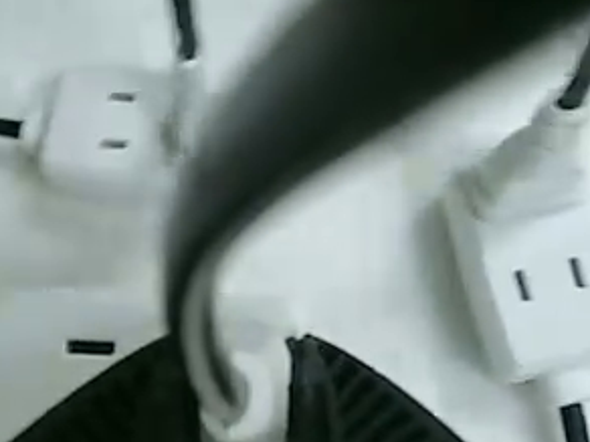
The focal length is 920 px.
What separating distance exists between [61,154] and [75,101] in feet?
0.044

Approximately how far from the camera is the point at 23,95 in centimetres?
23.6

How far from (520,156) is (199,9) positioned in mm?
94

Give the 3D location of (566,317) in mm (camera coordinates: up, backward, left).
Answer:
(-21, -198, -58)

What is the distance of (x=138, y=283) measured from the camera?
0.222 meters

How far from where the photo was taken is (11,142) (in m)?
0.233

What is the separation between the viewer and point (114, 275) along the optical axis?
0.732 ft

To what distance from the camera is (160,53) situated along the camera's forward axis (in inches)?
9.31

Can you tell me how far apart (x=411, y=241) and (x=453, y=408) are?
4.0 centimetres

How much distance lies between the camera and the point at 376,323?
0.708 ft

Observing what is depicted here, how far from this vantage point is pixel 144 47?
0.237 m

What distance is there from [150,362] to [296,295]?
3.95 inches

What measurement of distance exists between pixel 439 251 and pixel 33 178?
0.103 metres

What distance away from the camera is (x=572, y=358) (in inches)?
7.81

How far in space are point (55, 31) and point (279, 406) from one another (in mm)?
153

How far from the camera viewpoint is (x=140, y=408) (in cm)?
11.1

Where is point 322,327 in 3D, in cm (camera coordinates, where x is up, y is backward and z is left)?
(-2.5, -21.7, -0.6)

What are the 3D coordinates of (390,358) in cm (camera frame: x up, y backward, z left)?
(-3.2, -21.4, -2.2)
